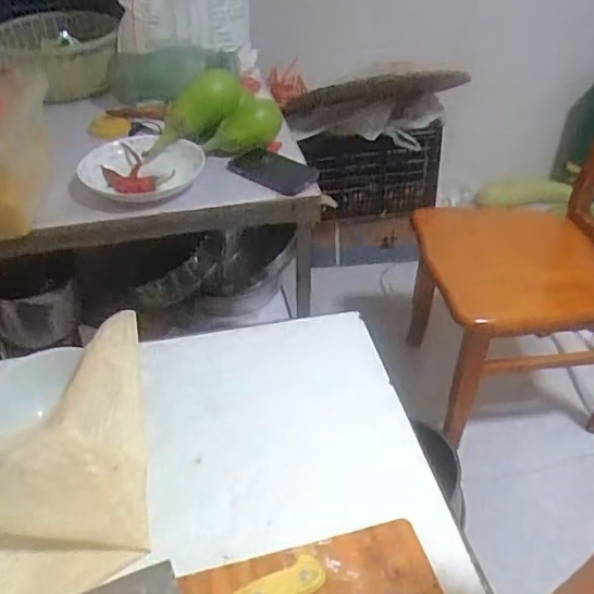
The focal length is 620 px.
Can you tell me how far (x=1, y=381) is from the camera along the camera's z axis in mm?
700

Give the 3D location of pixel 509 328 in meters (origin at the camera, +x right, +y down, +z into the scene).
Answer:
(0.439, 0.064, 1.279)

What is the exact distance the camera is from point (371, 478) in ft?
2.16

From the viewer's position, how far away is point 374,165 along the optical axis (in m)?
1.91

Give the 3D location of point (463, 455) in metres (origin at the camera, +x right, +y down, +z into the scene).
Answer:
(0.408, 0.387, 1.512)

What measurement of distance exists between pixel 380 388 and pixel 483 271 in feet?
2.42

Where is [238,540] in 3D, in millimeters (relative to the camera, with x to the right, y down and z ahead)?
(-56, 235, 597)

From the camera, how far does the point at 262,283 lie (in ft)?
4.50

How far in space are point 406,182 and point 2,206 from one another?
1.33m

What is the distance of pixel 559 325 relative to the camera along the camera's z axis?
4.173 feet

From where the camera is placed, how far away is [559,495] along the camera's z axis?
140.2cm

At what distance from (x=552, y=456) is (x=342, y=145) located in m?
1.04

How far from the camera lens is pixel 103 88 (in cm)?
135.7

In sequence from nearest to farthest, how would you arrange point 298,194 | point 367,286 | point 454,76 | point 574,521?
point 298,194
point 574,521
point 454,76
point 367,286

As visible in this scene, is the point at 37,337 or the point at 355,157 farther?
the point at 355,157

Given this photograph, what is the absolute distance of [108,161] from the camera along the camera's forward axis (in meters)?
1.05

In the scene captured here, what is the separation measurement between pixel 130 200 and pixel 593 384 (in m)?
1.26

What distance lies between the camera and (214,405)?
2.379ft

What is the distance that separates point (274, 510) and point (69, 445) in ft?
0.70

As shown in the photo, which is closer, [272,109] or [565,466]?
[272,109]

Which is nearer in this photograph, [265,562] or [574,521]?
[265,562]

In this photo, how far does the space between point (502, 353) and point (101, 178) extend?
3.402 ft

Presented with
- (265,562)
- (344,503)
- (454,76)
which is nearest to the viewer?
(265,562)
